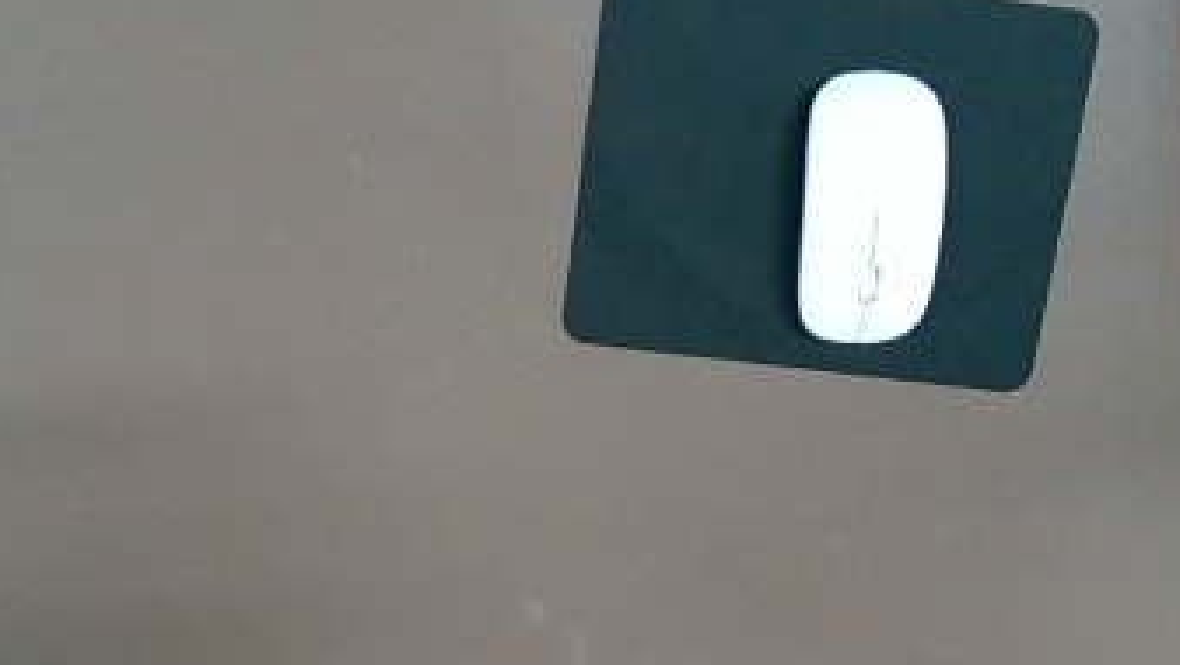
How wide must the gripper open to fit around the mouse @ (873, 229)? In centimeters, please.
It's about 5.8 centimeters across.
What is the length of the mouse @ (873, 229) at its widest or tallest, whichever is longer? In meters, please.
close to 0.111 meters
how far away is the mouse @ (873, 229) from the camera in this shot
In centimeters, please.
Approximately 56.1 centimeters.
